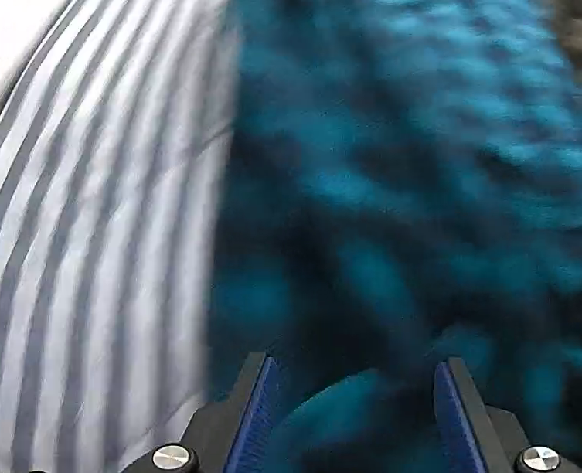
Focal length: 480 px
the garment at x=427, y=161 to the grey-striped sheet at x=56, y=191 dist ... 22 cm
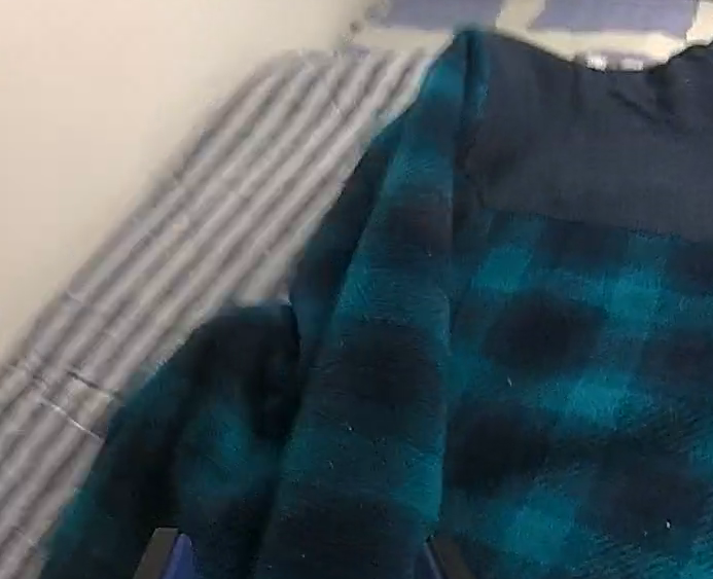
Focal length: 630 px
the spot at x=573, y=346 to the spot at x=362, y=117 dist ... 25 cm
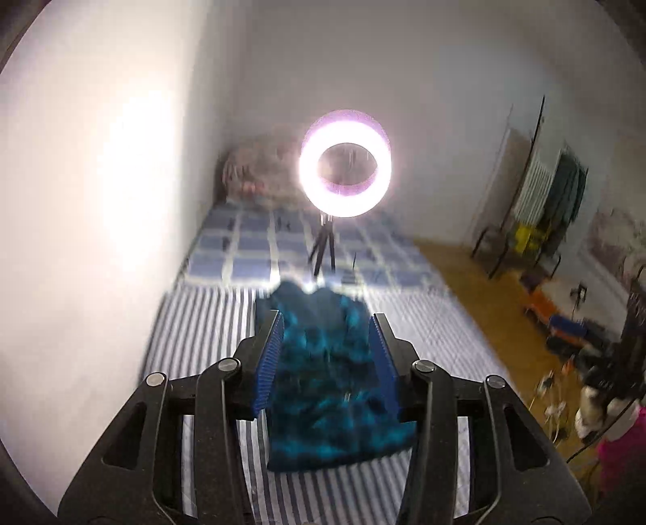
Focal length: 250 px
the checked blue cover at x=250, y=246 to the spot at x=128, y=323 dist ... 61 cm
